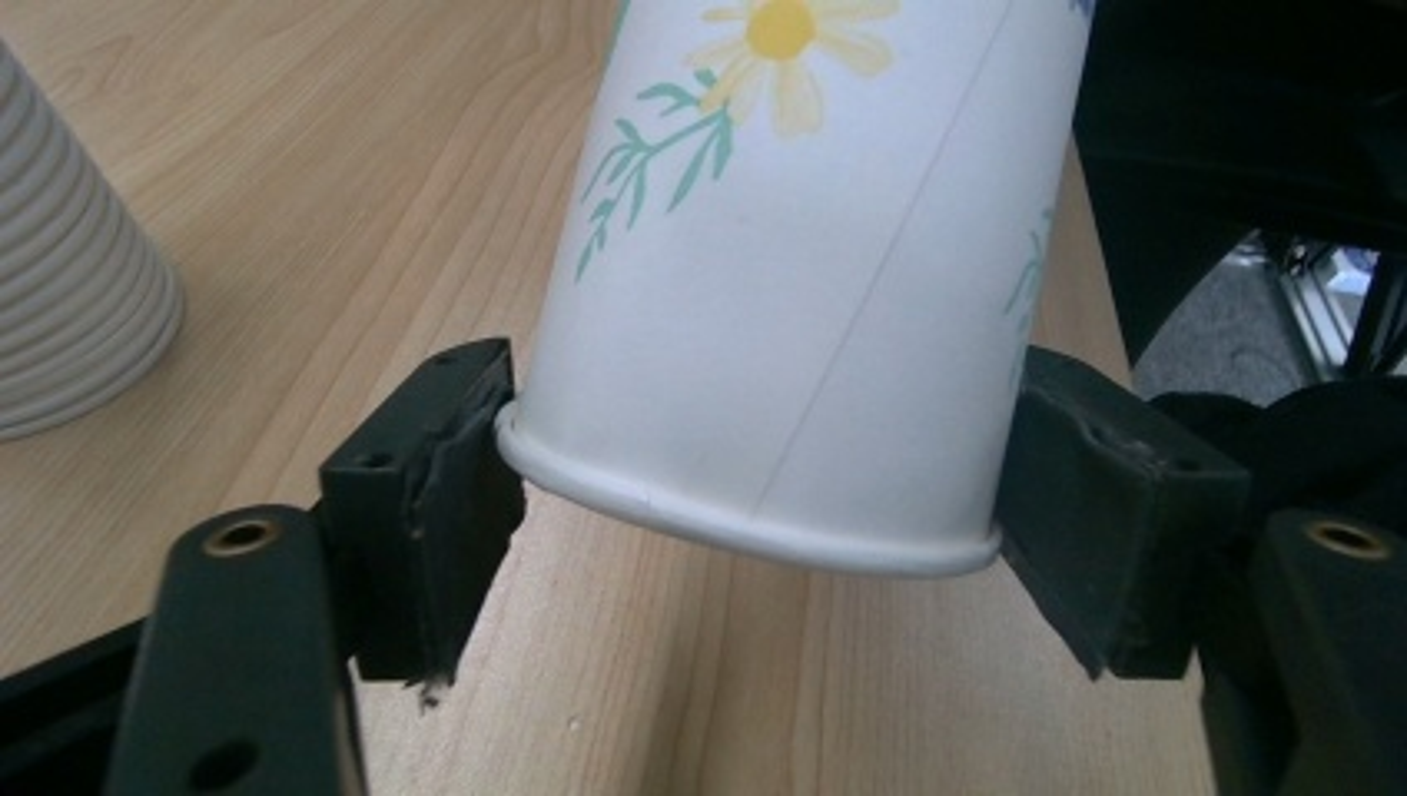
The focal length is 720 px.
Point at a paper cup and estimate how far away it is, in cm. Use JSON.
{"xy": [798, 300], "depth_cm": 6.6}
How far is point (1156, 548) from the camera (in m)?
0.069
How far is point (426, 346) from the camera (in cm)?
20.3
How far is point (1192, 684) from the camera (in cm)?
16.0
